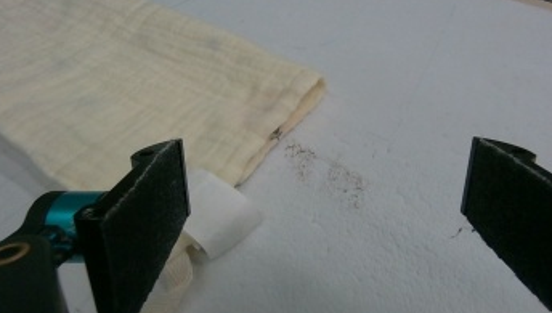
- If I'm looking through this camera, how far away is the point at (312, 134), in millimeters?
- Somewhere near 204 mm.
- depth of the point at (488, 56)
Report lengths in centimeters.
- I'd say 26.2 cm.
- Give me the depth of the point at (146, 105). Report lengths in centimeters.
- It's 21.4 cm away.
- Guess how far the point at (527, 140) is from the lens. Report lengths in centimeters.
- The camera is 20.6 cm from the point at (527, 140).
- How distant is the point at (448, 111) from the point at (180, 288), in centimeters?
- Somewhere around 18.7 cm.
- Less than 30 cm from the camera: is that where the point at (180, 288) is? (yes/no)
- yes
